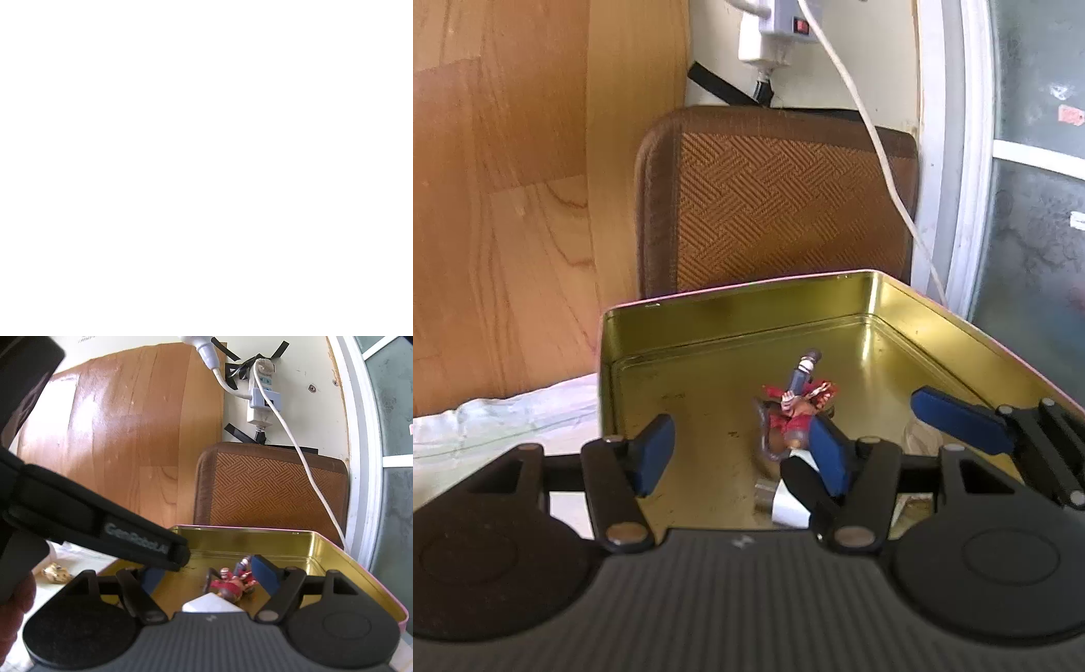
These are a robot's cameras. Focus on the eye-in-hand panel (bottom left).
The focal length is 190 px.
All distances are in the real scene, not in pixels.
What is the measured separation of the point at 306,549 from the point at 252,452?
0.23 metres

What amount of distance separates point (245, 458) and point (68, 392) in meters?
0.54

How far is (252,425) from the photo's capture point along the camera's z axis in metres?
0.38

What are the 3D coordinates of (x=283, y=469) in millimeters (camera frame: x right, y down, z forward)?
(148, -90, 368)

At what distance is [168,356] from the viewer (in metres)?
0.35

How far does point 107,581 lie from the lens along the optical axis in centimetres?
7.8

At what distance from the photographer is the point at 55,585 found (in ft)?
0.72

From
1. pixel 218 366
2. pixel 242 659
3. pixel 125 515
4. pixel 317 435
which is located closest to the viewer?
pixel 242 659

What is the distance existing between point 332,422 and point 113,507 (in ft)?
1.69

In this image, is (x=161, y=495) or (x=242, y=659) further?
(x=161, y=495)

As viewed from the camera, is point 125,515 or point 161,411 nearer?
point 125,515

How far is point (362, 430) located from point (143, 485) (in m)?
0.53

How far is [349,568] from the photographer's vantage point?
213 mm

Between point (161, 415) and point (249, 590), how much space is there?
377 mm

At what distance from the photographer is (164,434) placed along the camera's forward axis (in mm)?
374

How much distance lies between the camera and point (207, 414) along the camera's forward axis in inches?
14.29

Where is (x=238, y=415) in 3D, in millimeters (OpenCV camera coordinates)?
(61, -214, 379)

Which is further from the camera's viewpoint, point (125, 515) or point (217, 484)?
point (217, 484)

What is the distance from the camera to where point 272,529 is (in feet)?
1.23

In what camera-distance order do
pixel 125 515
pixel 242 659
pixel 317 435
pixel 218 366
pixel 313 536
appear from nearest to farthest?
pixel 242 659
pixel 125 515
pixel 218 366
pixel 313 536
pixel 317 435

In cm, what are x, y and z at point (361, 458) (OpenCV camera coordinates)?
(35.3, -13.0, 33.6)

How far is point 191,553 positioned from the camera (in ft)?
1.33

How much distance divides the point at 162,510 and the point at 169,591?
0.20 m
